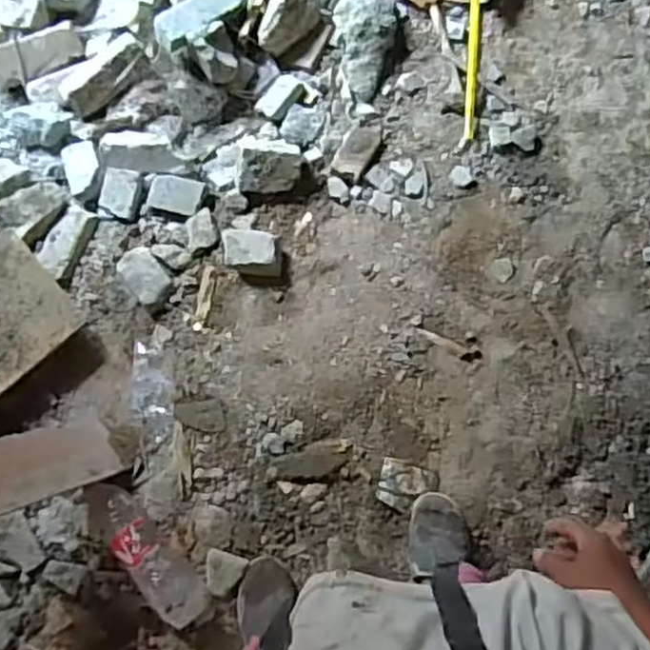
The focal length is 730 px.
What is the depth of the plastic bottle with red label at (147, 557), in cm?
134.1
